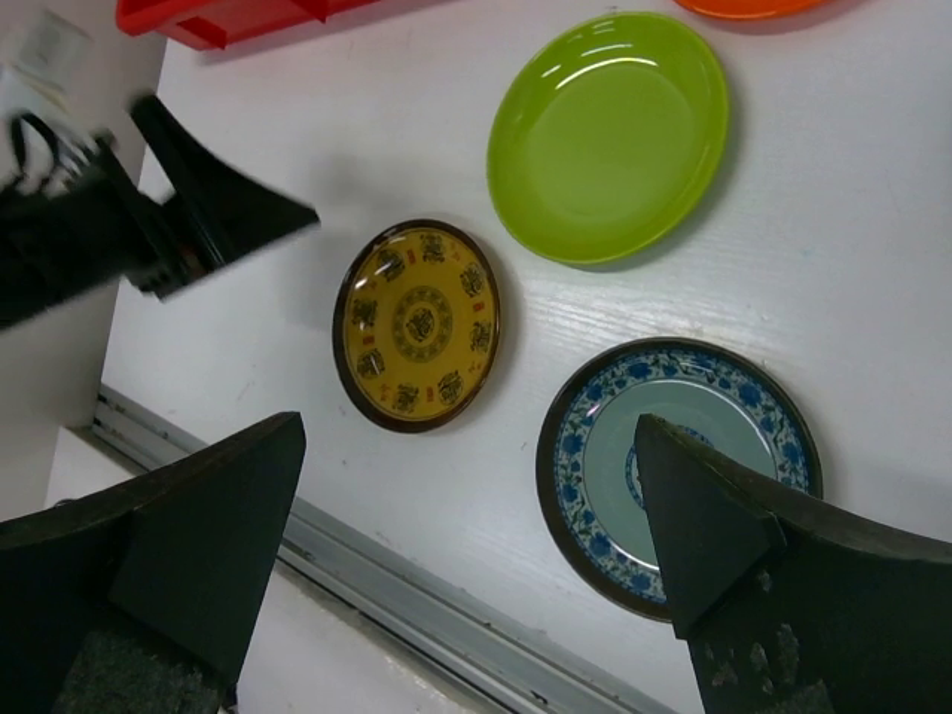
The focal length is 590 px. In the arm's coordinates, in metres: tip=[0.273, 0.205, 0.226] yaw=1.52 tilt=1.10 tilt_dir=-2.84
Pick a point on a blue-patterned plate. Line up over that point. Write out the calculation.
Blue-patterned plate: pixel (702, 387)
Where the gripper would land: (689, 425)
Error right in the picture ≈ 0.010 m
Error up in the picture ≈ 0.021 m
Picture right, in the arm's axes = (cos(yaw), sin(yaw)) = (cos(1.52), sin(1.52)) = (0.051, 0.999)
Picture up, in the arm's axes = (-sin(yaw), cos(yaw)) = (-0.999, 0.051)
Move = error right × picture right + error up × picture up = 0.010 × (0.051, 0.999) + 0.021 × (-0.999, 0.051) = (-0.020, 0.011) m
Target = tip + move = (0.273, 0.205) + (-0.020, 0.011) = (0.253, 0.216) m
Length of the move = √((-0.020)² + 0.011²) = 0.023 m
Lined up before the move (within 0.02 m)? 0.023 ≥ 0.02, so no
